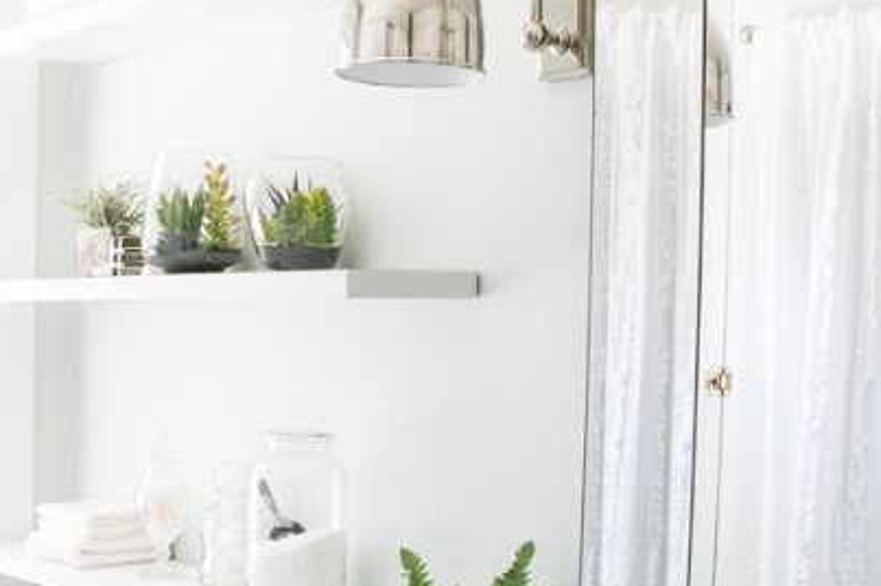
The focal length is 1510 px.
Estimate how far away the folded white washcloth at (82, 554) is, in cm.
243.9
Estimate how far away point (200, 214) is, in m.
2.19
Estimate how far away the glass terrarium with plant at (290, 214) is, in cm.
202.0
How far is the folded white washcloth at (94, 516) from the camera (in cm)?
244.5
